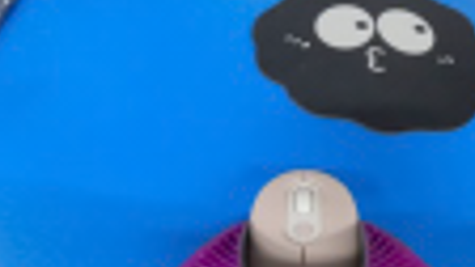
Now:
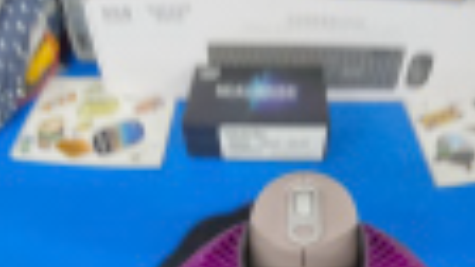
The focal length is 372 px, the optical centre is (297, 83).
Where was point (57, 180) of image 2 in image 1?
out of view
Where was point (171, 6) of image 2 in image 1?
out of view
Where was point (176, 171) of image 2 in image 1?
out of view
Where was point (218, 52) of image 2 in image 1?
out of view
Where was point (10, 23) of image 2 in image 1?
out of view
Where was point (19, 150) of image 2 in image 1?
out of view
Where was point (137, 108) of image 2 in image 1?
out of view
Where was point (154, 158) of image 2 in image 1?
out of view
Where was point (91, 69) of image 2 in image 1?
out of view
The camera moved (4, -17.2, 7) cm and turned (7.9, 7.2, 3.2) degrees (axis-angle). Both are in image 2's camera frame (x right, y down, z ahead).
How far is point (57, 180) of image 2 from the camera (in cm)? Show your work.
Match in image 1: out of view, so can't triangulate
Depth ≈ 33.4 cm
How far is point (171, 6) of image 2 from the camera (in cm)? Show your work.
Match in image 1: out of view, so can't triangulate
Depth ≈ 37.1 cm
